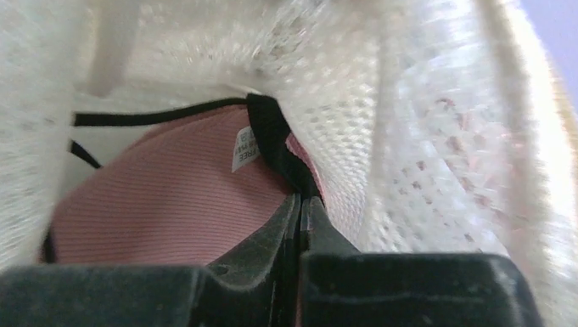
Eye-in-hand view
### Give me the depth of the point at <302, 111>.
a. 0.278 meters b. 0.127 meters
b

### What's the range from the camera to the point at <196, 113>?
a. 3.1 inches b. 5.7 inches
b

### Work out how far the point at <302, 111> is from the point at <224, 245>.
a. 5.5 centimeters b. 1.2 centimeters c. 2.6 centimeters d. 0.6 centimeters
a

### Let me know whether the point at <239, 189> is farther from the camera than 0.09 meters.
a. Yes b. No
a

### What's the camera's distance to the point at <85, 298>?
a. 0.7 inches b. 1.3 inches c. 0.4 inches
b

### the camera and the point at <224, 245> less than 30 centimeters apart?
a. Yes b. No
a

